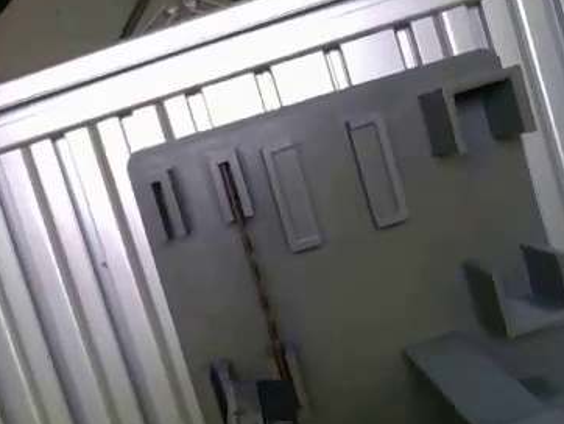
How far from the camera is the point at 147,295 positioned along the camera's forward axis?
34.0 cm

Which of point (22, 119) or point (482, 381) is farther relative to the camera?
point (22, 119)

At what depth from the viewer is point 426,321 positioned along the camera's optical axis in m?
0.35

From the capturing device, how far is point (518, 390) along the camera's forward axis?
0.25m

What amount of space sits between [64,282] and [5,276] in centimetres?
3.4

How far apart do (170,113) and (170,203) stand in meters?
0.06

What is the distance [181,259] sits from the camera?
33.3 centimetres

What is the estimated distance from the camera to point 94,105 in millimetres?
331

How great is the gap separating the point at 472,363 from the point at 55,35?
100.9 centimetres

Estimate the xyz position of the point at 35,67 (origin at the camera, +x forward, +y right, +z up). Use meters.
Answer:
(1.089, -0.455, 0.267)

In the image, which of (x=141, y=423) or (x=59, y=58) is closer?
(x=141, y=423)

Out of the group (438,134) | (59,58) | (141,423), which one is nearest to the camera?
(438,134)

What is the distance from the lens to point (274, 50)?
1.106 ft

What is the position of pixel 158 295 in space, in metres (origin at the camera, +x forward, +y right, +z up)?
(0.340, -0.070, -0.047)

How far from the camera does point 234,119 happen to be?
1.105ft

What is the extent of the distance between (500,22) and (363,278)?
155 millimetres

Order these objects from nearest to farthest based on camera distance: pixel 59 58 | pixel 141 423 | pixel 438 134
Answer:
pixel 438 134 → pixel 141 423 → pixel 59 58

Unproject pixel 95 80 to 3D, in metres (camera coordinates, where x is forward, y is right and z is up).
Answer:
(0.330, -0.103, 0.073)

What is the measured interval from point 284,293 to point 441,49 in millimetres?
157

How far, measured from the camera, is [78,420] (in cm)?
34.2

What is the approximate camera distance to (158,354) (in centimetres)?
34.3

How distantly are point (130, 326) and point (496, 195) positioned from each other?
0.21 meters

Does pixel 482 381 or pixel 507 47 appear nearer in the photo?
pixel 482 381
